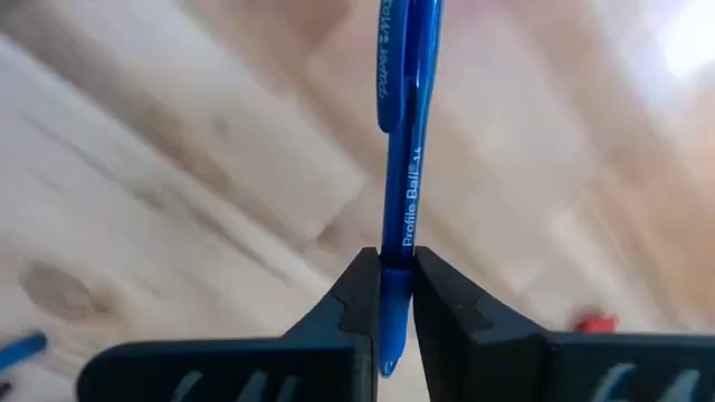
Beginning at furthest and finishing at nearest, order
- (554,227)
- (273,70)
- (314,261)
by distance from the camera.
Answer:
(554,227), (314,261), (273,70)

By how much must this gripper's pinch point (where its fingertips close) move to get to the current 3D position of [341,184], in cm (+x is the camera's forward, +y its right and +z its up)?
(4.1, -2.0, 2.6)

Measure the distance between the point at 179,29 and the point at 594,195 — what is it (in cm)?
20.1

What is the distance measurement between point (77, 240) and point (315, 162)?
0.299 ft

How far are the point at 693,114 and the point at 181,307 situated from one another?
0.267 meters

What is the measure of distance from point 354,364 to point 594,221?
0.193 metres

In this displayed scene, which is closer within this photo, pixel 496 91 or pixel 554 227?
pixel 496 91

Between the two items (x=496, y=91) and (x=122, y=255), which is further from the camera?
(x=496, y=91)

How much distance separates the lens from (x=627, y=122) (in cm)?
18.0

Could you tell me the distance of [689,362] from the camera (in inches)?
1.41

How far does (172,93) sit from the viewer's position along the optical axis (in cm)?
12.6

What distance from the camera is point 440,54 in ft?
0.481

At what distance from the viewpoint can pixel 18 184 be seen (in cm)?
12.1

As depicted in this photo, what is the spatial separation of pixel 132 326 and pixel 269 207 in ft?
0.240

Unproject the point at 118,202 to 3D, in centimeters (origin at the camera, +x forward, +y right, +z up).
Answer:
(13.1, -8.9, 0.0)

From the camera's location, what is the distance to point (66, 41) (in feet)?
0.376

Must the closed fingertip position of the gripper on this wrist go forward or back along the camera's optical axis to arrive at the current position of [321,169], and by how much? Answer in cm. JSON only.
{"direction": "forward", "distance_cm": 3.8}

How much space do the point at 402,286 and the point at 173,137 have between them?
96 millimetres

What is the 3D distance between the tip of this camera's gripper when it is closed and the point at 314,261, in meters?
0.058

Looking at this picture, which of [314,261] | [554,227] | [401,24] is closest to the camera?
[401,24]

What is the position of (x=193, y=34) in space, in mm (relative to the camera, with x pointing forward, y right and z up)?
(123, -58, 58)

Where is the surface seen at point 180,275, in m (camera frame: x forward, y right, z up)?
(0.143, -0.073, -0.029)

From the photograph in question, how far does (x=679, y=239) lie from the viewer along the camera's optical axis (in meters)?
0.213

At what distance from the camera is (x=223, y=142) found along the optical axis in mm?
134

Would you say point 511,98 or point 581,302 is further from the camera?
point 581,302

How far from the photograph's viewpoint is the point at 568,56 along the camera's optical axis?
0.530 ft

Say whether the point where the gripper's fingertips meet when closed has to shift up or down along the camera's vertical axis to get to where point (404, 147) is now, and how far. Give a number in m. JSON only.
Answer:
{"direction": "up", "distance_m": 0.032}
